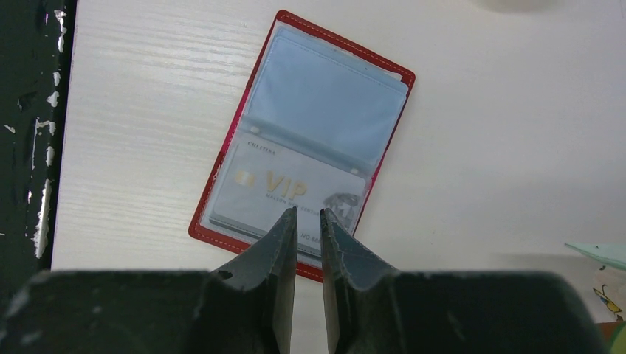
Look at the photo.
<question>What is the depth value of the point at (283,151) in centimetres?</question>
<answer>20.3</answer>
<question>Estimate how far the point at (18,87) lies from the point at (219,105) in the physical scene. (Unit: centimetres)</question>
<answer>11.4</answer>
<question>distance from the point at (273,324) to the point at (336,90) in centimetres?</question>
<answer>17.1</answer>
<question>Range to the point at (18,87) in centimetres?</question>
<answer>18.5</answer>
